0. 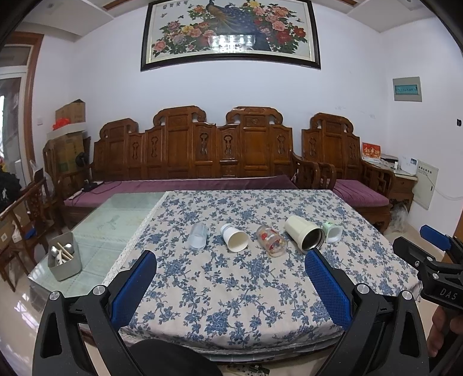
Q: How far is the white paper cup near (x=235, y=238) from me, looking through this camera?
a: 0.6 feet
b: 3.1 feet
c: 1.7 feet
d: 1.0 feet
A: c
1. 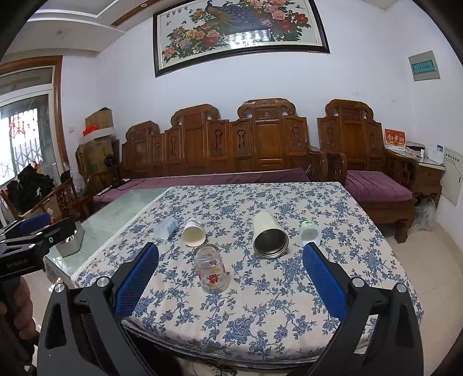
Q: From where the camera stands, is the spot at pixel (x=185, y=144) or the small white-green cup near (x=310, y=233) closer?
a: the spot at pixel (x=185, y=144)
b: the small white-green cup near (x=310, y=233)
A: b
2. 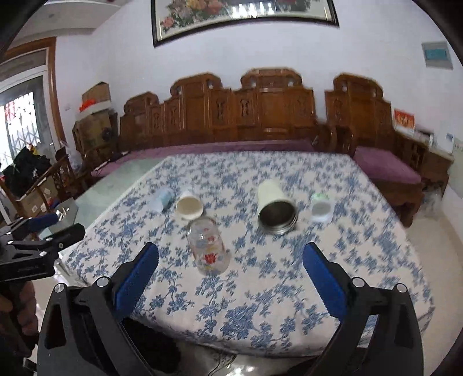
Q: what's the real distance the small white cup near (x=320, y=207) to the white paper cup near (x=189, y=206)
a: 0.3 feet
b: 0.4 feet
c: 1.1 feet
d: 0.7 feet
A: c
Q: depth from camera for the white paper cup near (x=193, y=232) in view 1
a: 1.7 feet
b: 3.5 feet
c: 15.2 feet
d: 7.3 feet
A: a
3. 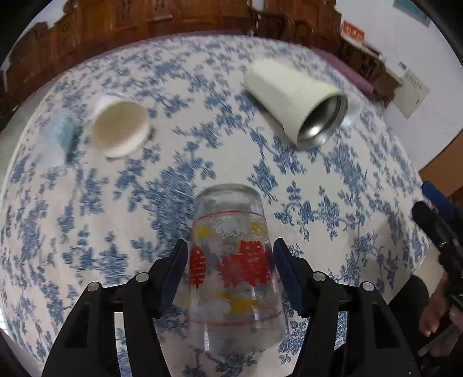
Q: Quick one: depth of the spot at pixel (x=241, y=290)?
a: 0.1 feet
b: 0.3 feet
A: b
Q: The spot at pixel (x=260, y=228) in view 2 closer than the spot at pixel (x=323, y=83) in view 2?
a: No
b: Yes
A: b
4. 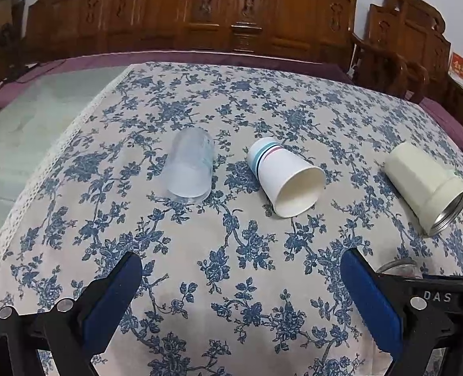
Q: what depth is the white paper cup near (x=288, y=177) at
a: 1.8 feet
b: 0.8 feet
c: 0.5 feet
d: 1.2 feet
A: b
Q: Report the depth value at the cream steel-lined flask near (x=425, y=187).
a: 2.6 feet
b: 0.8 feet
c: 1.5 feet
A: b
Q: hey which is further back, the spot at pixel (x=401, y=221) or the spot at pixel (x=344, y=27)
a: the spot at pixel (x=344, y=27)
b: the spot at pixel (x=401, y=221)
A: a
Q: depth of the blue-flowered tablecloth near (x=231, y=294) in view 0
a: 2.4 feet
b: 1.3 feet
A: b
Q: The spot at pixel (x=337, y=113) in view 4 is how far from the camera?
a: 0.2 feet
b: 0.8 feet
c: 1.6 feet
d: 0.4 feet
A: c
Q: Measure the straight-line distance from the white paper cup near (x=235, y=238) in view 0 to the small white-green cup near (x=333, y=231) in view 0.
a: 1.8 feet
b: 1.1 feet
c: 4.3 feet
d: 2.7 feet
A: b
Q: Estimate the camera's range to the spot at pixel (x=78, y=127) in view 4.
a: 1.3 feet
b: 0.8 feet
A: a
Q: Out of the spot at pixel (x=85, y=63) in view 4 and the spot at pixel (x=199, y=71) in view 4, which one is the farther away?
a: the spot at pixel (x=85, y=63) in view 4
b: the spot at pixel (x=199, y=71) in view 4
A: a
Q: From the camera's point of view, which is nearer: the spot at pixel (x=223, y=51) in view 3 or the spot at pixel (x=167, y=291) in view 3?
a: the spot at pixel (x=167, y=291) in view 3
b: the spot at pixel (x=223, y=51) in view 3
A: a
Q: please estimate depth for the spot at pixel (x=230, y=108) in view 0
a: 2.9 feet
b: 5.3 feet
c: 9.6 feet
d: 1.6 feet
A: b
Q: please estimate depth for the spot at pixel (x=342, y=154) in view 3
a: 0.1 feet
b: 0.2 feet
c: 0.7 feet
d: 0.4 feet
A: c
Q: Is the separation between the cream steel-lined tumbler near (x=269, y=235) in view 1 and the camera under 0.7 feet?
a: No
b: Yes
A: a
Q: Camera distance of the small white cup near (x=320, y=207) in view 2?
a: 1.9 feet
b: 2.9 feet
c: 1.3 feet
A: c
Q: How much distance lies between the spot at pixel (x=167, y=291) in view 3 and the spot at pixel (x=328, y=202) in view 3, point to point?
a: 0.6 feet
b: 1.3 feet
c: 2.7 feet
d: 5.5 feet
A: a
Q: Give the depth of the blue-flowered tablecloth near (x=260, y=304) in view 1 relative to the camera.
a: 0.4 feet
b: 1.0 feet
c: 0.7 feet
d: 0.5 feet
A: b
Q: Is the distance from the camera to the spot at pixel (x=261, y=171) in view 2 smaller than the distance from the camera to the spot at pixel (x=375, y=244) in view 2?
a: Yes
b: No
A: b
